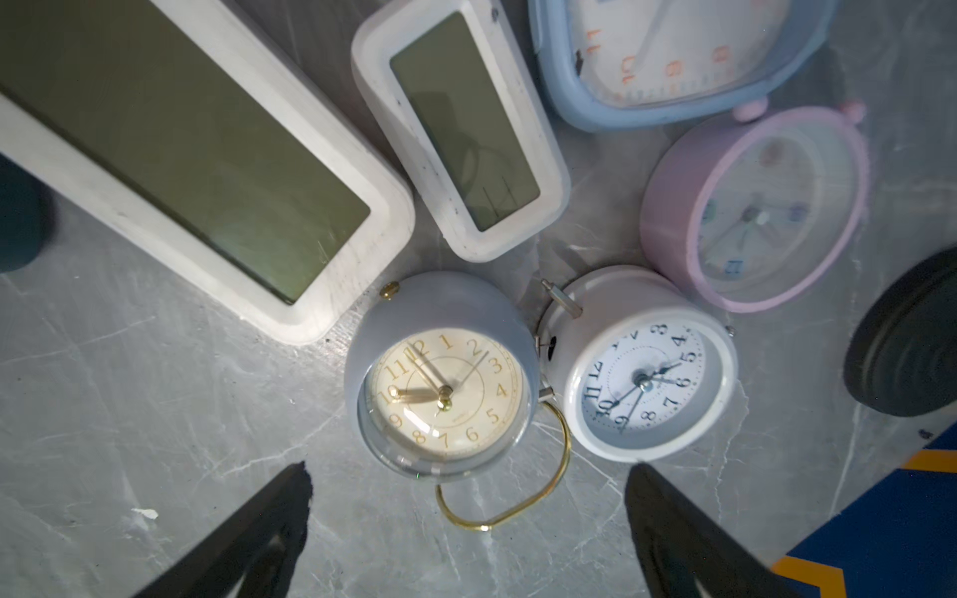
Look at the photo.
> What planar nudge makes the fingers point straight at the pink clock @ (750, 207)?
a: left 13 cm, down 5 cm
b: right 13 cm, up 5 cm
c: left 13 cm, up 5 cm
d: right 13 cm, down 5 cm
b
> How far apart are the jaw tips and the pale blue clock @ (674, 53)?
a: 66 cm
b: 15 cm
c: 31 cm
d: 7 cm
b
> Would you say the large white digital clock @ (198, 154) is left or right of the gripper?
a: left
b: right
a
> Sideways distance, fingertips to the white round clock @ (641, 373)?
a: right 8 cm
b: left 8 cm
a
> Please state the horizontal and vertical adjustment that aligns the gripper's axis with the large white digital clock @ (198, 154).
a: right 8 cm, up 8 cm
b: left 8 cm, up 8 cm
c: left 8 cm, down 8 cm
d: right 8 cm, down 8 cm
b
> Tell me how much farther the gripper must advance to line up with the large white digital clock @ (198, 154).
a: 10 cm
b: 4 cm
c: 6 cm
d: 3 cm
b
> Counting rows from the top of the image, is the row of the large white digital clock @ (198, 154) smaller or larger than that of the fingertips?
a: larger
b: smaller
b
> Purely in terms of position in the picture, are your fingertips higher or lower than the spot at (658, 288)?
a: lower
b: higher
a
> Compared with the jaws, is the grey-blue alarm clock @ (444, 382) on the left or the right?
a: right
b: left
b
